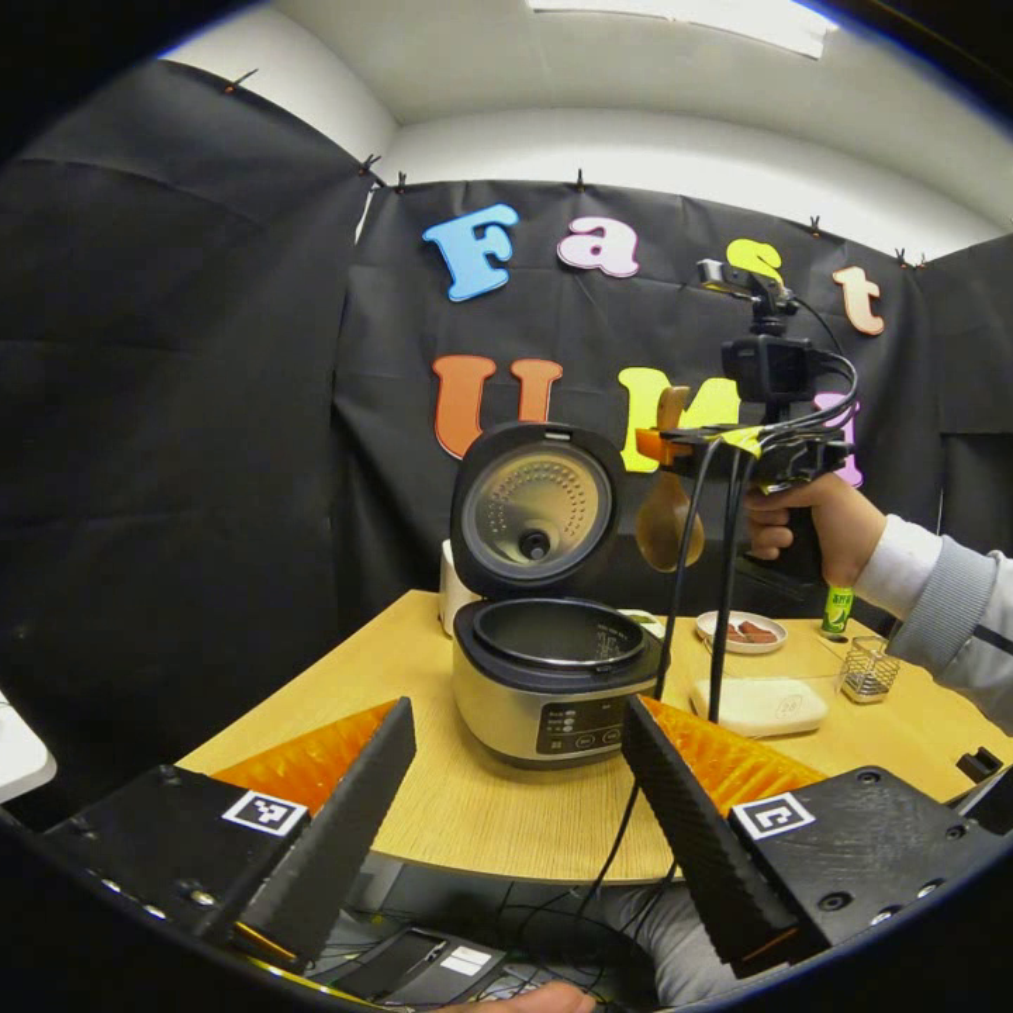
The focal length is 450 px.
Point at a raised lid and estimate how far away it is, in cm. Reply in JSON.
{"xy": [533, 511], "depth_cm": 57.3}
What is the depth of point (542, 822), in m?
0.31
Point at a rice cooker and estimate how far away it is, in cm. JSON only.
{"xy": [549, 676], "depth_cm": 38.9}
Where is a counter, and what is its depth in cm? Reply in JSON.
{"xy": [428, 802], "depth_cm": 32.8}
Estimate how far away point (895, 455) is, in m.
0.95
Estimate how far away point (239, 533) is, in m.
0.79
